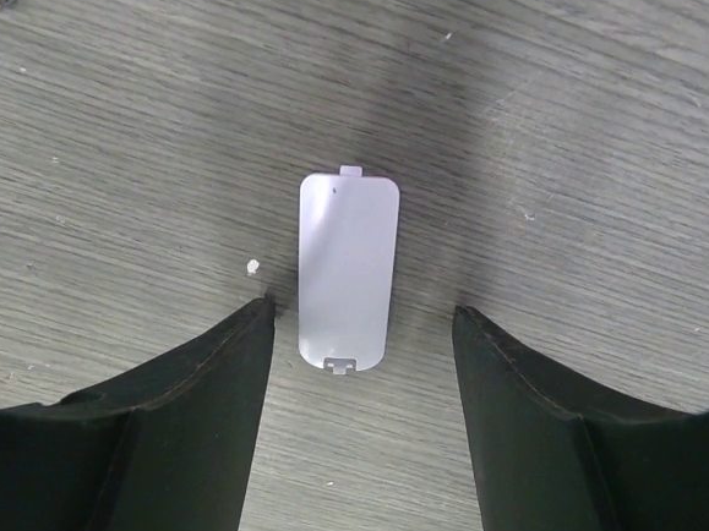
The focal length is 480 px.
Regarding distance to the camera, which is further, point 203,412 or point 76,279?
point 76,279

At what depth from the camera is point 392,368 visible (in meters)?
0.160

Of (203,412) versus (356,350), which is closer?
(203,412)

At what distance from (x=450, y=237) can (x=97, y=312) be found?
0.114 m

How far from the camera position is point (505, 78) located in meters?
0.117

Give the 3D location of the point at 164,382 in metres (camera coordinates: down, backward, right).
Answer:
(0.020, -0.084, -0.033)

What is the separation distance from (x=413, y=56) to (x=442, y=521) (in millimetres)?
175

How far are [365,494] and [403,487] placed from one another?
0.015 metres

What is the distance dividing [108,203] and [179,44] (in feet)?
0.165

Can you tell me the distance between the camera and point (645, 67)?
114mm

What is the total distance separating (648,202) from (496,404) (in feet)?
0.252

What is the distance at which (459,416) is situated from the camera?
0.168 meters

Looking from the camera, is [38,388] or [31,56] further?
[38,388]

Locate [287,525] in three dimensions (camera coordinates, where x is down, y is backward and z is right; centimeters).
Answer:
(10.7, -20.0, -2.8)

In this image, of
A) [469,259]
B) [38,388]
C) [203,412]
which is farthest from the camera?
[38,388]

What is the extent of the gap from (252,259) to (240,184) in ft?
0.077

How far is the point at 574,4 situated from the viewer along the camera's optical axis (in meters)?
0.109

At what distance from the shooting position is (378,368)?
160mm

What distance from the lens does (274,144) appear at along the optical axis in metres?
0.128

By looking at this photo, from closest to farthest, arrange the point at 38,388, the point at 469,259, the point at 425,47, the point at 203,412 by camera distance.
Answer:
the point at 203,412 < the point at 425,47 < the point at 469,259 < the point at 38,388

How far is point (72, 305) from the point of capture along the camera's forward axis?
15.6 cm

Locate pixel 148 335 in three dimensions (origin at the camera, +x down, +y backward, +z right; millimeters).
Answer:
(23, -160, -67)

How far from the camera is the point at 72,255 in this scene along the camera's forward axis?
0.483 ft
